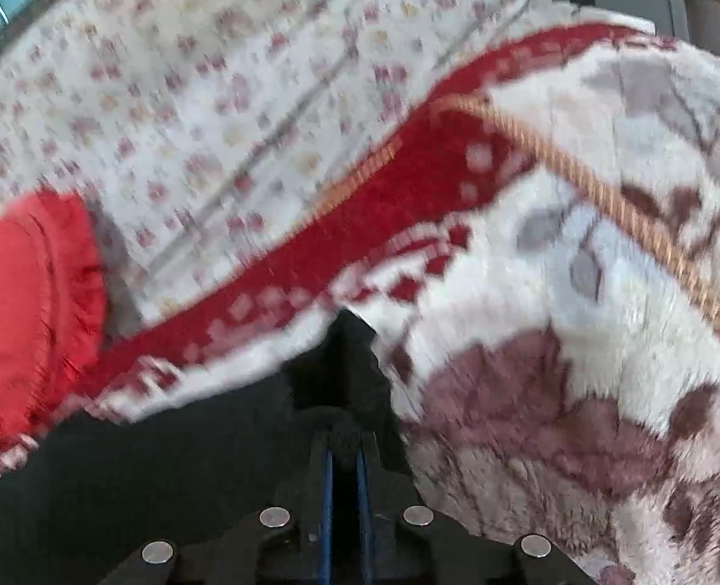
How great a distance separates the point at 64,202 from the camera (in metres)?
0.38

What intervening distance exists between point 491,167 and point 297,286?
0.586 ft

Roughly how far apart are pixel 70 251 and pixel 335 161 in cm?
34.9

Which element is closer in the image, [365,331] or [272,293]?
[365,331]

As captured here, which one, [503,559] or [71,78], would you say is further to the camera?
[71,78]

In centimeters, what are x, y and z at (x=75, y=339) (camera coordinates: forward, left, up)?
(37.5, 35.6, -4.6)

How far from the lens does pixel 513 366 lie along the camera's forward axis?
18.1cm

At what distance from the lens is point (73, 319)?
0.37m

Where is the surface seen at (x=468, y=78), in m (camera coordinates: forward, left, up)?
(0.323, -0.109, 0.216)

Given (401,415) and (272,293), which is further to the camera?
(272,293)

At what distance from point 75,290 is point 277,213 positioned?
0.28 meters

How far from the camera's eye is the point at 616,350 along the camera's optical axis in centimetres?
14.1

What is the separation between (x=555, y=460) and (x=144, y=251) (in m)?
0.49

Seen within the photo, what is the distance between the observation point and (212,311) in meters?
0.34

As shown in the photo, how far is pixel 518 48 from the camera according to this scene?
31.3 cm

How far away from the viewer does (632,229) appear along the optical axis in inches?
5.85

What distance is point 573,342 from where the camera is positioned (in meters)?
0.16

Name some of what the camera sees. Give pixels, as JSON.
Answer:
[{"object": "pants", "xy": [136, 482]}]
